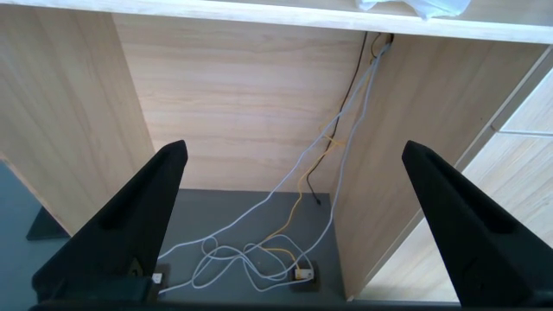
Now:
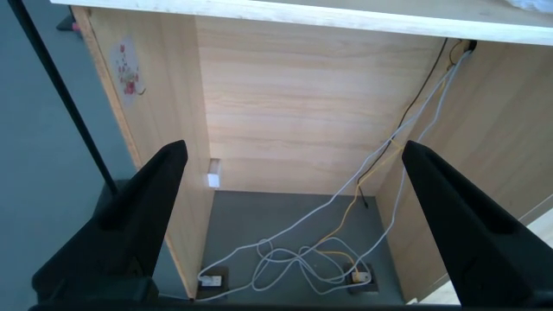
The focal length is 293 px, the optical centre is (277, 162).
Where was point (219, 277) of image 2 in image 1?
[159, 275]
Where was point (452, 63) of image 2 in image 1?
[373, 56]
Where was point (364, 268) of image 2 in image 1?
[308, 265]
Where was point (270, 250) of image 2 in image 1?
[214, 248]
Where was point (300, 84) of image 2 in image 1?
[230, 79]
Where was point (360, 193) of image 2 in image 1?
[311, 190]
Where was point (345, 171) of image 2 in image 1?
[293, 168]
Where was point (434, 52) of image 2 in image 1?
[357, 45]
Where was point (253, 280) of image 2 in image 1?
[193, 277]
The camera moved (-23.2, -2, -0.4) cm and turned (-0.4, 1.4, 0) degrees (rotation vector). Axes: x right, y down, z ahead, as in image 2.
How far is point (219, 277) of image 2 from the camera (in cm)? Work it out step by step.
Match in image 1: (159, 275)
Lens distortion: small
Corrected for the turn = (159, 275) rotated by (0.4, -1.4, 0) degrees = (151, 274)
Shift in x = 151 - 219 = -68 px
Pixels from centre = 151 - 277 = -126 px
Depth = (focal length * move right - pixels from centre * move ahead) / shift = (293 * (-23.2) - (-126) * (-0.4)) / (-68) = (-6797.6 - 50.4) / (-68) = -6848 / (-68) = 100.7 cm
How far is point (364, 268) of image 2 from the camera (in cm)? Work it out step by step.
Match in image 1: (308, 265)
Lens distortion: small
Corrected for the turn = (308, 265) rotated by (0.4, -1.4, 0) degrees = (301, 262)
Shift in x = 301 - 364 = -63 px
Pixels from centre = 301 - 277 = 24 px
Depth = (focal length * move right - pixels from centre * move ahead) / shift = (293 * (-23.2) - 24 * (-0.4)) / (-63) = (-6797.6 - (-9.6)) / (-63) = -6788 / (-63) = 107.7 cm
